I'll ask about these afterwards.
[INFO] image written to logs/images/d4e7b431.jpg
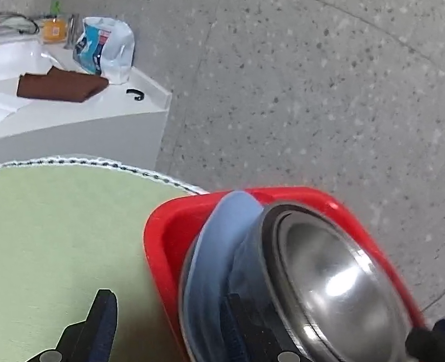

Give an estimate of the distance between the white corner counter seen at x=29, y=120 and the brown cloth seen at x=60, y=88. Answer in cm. They're about 13.2 cm apart.
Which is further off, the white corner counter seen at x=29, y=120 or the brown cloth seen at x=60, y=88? The more distant is the brown cloth.
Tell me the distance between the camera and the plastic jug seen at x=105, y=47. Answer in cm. Close to 63.6 cm.
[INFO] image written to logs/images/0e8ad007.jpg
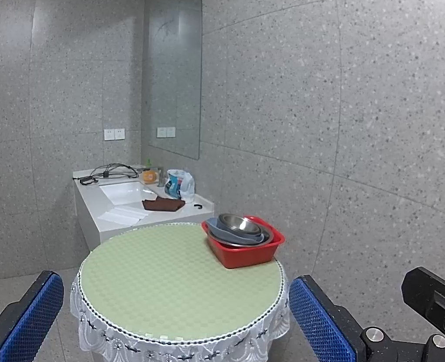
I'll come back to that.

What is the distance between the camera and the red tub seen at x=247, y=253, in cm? I'd say 72.9 cm.
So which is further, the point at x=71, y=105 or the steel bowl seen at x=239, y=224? I'd go with the point at x=71, y=105.
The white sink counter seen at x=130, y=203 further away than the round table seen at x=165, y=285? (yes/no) Yes.
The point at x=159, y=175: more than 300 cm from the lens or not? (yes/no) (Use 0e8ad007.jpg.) No.
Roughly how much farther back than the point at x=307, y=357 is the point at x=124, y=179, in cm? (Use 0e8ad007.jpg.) Around 79.0 cm deeper.
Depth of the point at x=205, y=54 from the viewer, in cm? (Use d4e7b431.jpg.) Roughly 49.0 cm from the viewpoint.
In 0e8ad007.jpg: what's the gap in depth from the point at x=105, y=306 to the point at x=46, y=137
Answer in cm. The point at x=46, y=137 is farther by 95.8 cm.
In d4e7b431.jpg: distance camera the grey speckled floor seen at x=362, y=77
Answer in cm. Roughly 33.0 cm from the viewpoint.
